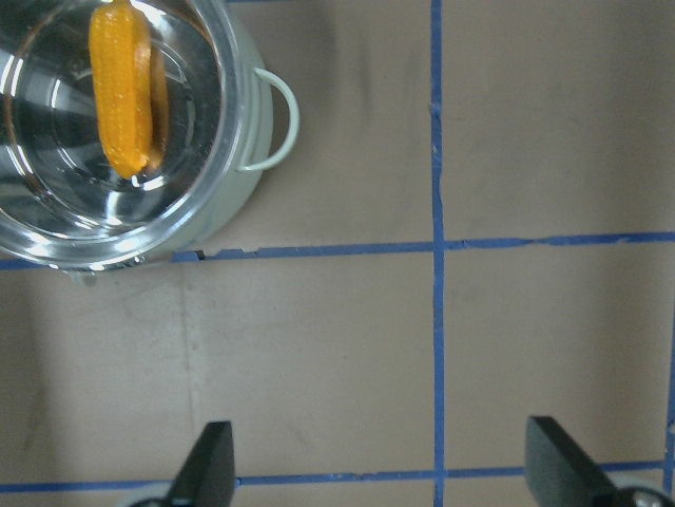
[request] What's the vertical misalignment between the gripper heading and the corn at [123, 90], seen in the wrist cam?
a: 16.3 centimetres up
b: 16.3 centimetres down
[reply] a: 16.3 centimetres up
[request] Tell me the sideways distance I'd have to cover to line up with the corn at [123, 90].
a: 17.8 centimetres to the right
b: 17.8 centimetres to the left
[reply] b: 17.8 centimetres to the left
[request] How far forward until the jaws are level with the corn at [123, 90]?
a: 22.8 centimetres
b: 12.8 centimetres
c: 71.7 centimetres
d: 40.4 centimetres
[reply] a: 22.8 centimetres
